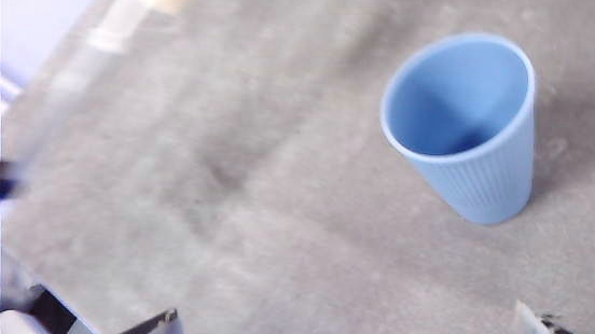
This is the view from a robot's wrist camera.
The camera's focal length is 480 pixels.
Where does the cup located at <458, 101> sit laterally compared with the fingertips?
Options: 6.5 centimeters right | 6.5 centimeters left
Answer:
6.5 centimeters right
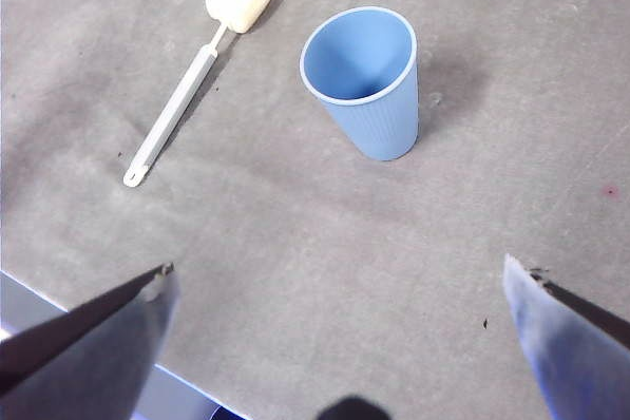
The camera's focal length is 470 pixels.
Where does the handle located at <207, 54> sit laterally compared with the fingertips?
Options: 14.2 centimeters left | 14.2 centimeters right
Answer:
14.2 centimeters left
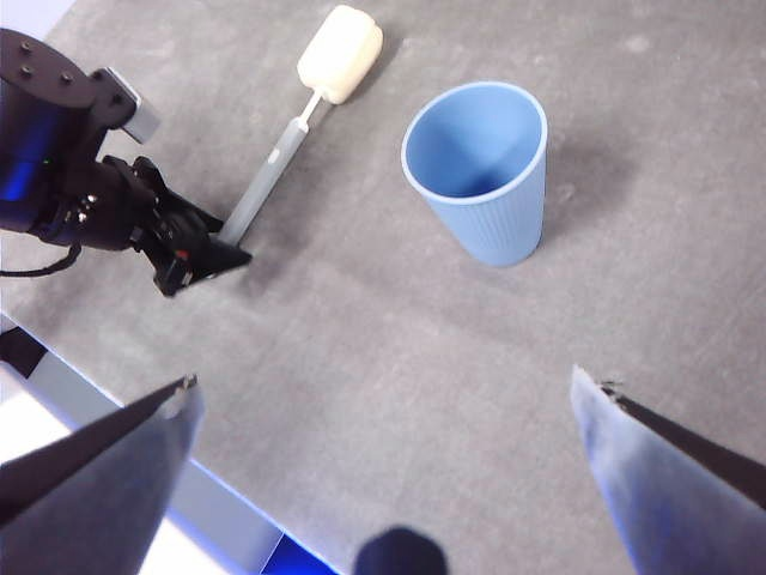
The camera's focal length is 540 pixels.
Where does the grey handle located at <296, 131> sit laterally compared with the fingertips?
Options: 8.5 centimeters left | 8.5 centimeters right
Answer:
8.5 centimeters left
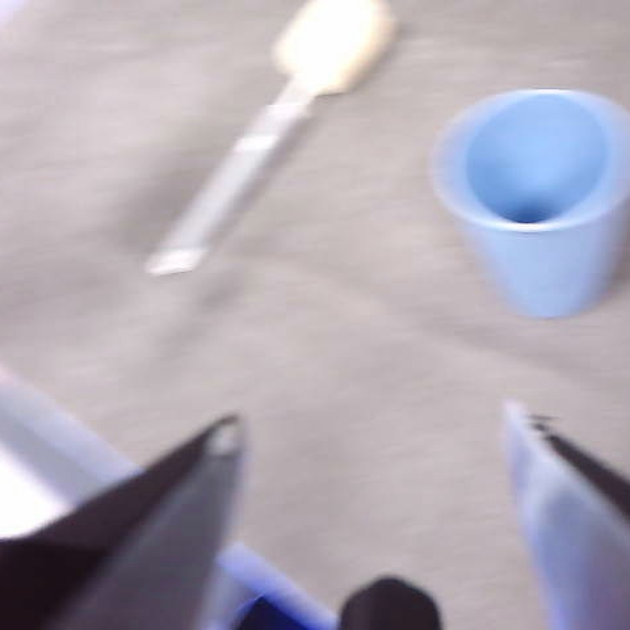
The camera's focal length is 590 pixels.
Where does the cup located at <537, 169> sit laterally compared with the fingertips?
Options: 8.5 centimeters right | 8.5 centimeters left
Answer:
8.5 centimeters right
